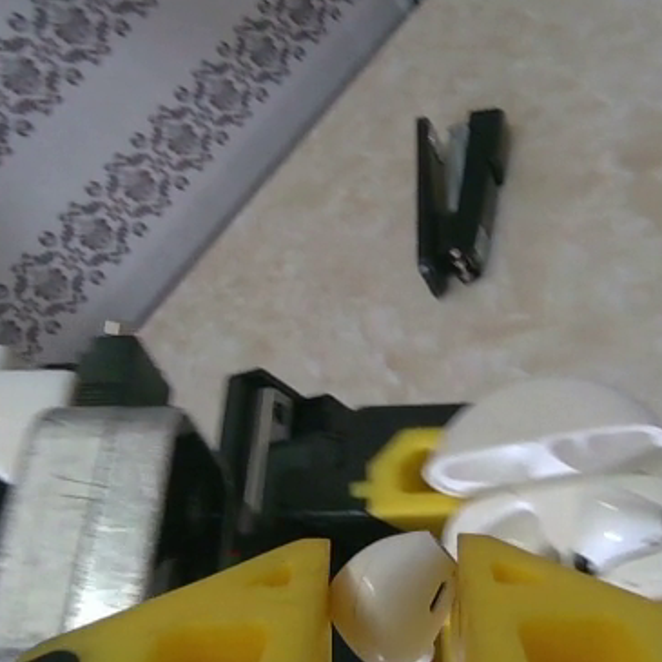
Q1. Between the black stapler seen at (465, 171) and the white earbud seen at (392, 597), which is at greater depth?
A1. black stapler

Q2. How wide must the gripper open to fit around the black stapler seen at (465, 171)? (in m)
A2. 0.052

